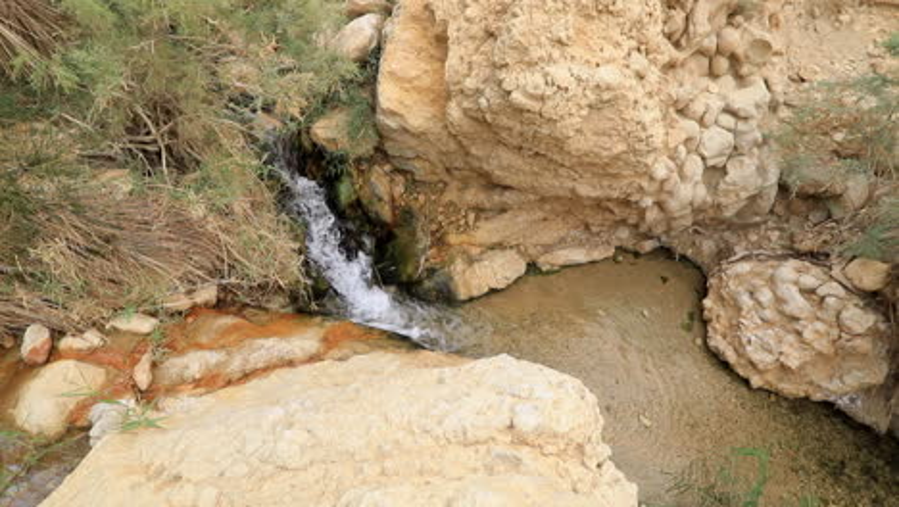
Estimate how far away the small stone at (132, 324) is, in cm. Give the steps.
Endpoints: (110, 319), (158, 326)
Actual size ≈ 26.4 cm
Size in pixels = √((158 − 110)² + (326 − 319)²) = 49 px
Focal length ≈ 540 px
Distance from the camera = focal length × actual size ÷ size in pixels = 540 × 26.4 ÷ 49 = 290.9 cm
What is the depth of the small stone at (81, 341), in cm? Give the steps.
Endpoints: (56, 347), (104, 335)
Actual size ≈ 25.7 cm
Size in pixels = √((104 − 56)² + (347 − 335)²) = 49 px
Distance from the camera = focal length × actual size ÷ size in pixels = 540 × 25.7 ÷ 49 = 283.2 cm
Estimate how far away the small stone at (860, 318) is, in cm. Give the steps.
Endpoints: (838, 319), (876, 319)
Actual size ≈ 24.5 cm
Size in pixels = 876 − 838 = 38 px
Distance from the camera = focal length × actual size ÷ size in pixels = 540 × 24.5 ÷ 38 = 348.2 cm
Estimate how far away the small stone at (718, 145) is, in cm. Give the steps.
Endpoints: (715, 125), (715, 167)
Actual size ≈ 29.5 cm
Size in pixels = 167 − 125 = 42 px
Distance from the camera = focal length × actual size ÷ size in pixels = 540 × 29.5 ÷ 42 = 379.3 cm
